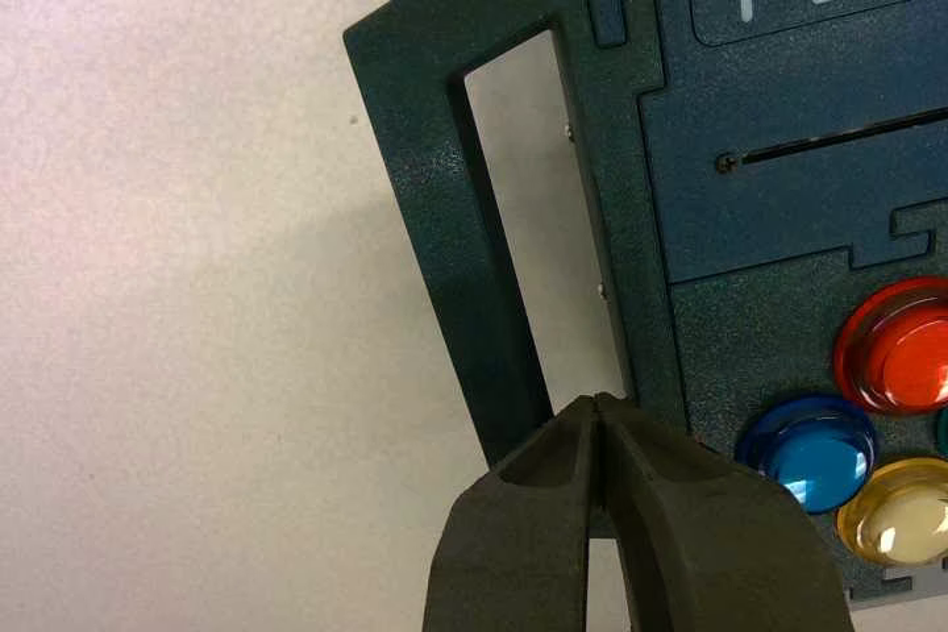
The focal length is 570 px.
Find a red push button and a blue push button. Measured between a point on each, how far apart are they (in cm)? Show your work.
Red push button: pixel (913, 345), depth: about 11.0 cm
Blue push button: pixel (810, 450), depth: about 12.2 cm
Offset across the image: about 2.8 cm
Depth offset = 12.2 - 11.0 = 1.2 cm
Distance = sqrt(offset across the image^2 + depth offset^2) = sqrt(2.8^2 + 1.2^2) = 3.0 cm
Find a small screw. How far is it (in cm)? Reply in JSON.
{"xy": [726, 161], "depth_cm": 10.2}
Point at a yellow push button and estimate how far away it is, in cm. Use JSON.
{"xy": [910, 515], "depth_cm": 13.2}
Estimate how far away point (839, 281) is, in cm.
11.2
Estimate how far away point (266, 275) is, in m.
0.20
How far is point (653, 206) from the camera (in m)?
0.10
